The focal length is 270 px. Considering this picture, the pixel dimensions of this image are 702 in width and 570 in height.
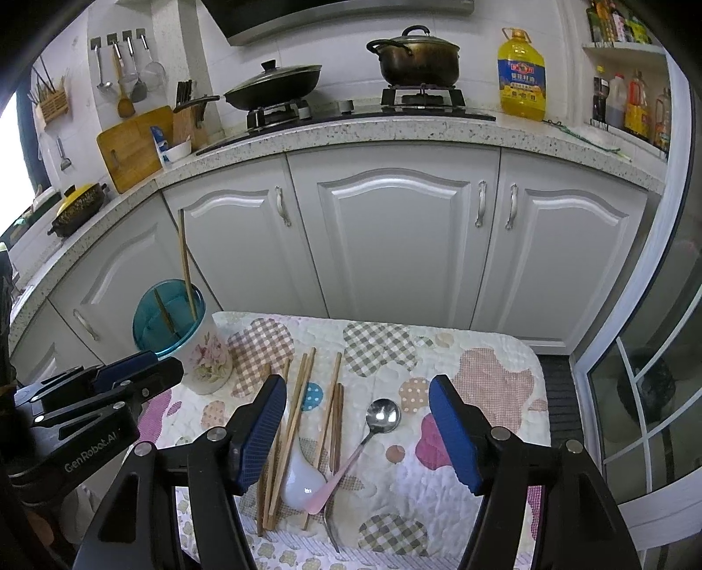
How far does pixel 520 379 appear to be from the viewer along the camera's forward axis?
0.988 feet

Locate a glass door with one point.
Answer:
[650, 394]

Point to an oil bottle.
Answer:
[522, 75]

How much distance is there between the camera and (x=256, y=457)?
7.7cm

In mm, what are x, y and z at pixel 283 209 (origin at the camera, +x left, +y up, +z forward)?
(169, 242, 598)

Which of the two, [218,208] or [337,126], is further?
[218,208]

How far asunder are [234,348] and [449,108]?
2.503 feet

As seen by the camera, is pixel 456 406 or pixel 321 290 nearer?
pixel 456 406

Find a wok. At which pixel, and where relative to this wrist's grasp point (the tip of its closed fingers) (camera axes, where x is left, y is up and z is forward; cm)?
[272, 90], offset (23.4, 66.6, 42.1)

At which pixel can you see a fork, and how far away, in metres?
(328, 526), 0.216 metres

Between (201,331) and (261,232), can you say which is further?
(261,232)

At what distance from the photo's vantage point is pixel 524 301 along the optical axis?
2.147 ft

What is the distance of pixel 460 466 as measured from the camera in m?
0.074

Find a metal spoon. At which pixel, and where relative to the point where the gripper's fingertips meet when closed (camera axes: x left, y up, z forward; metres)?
[384, 414], offset (-0.034, -0.083, 0.169)

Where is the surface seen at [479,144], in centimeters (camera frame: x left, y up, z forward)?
(-23.8, 31.7, 40.1)

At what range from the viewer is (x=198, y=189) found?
0.594 metres

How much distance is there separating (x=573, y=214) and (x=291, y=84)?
0.811m

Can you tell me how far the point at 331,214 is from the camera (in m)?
0.599

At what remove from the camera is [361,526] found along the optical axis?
0.214 meters

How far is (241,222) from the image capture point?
66.0 centimetres

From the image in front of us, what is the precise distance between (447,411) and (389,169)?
1.693 ft

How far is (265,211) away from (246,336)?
354 mm

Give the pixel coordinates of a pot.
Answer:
[417, 57]
